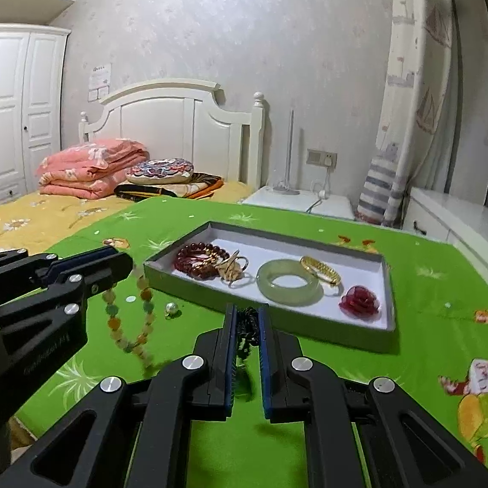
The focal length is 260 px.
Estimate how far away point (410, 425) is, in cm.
4.8
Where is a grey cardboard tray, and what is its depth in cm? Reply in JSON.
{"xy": [322, 319], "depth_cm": 23.5}
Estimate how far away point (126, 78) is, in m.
1.52
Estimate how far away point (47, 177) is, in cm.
135.2
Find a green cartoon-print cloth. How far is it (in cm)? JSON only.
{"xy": [246, 463], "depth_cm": 13.7}
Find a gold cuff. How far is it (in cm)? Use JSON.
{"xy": [320, 269], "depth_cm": 33.5}
